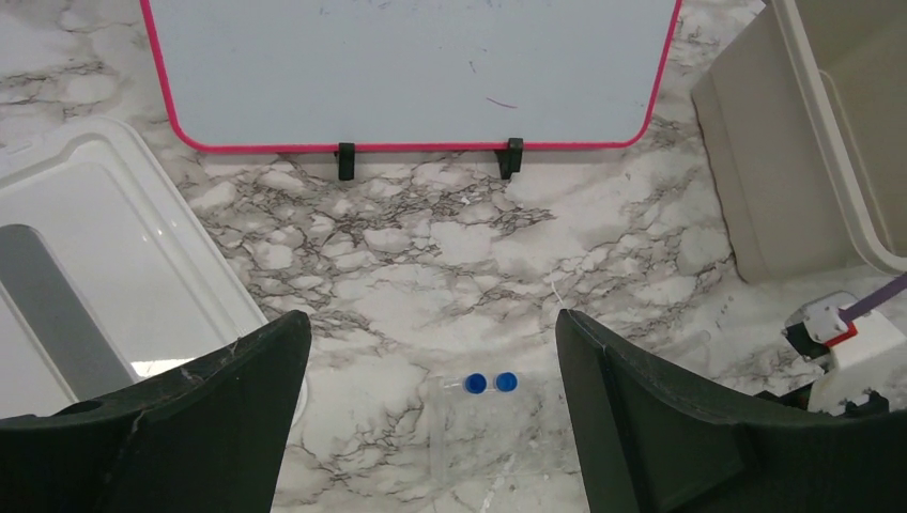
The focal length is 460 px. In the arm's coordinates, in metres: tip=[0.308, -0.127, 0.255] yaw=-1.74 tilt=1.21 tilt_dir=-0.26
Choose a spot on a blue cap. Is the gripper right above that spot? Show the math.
Blue cap: pixel (505, 382)
Going straight down, the gripper lands at: (373, 380)
Gap right in the picture: about 0.081 m
Gap up in the picture: about -0.007 m
Picture right, in the arm's axes = (cos(yaw), sin(yaw)) = (cos(-1.74), sin(-1.74)) = (-0.168, -0.986)
Picture up, in the arm's axes = (-sin(yaw), cos(yaw)) = (0.986, -0.168)
Move = gap right * picture right + gap up * picture up = 0.081 * (-0.168, -0.986) + (-0.007) * (0.986, -0.168) = (-0.021, -0.079) m
New position = tip + move = (0.308, -0.127) + (-0.021, -0.079) = (0.287, -0.206) m
Distance to move = sqrt((-0.021)^2 + (-0.079)^2) = 0.082 m
Lined up (within 0.02 m)? 0.082 >= 0.02, so no
